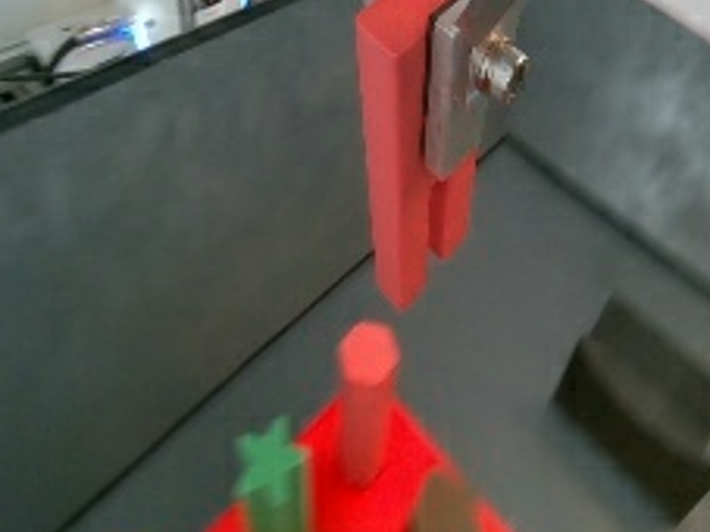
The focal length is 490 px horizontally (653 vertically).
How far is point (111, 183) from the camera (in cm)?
38.0
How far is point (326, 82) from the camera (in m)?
0.50
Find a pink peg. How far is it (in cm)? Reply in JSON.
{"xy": [370, 405], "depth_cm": 28.4}
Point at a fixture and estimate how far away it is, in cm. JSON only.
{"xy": [649, 395], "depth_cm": 45.4}
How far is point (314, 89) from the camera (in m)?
0.49
